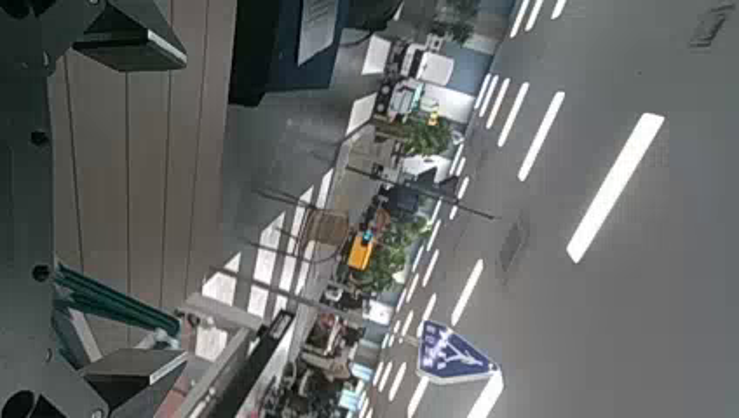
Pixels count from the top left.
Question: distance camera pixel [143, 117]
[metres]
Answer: about 0.556 m

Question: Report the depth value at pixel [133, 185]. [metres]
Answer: about 0.582 m

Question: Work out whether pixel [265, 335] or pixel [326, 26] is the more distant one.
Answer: pixel [265, 335]

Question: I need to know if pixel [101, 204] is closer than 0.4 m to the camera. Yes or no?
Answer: no

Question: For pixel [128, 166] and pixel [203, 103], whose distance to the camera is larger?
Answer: pixel [203, 103]

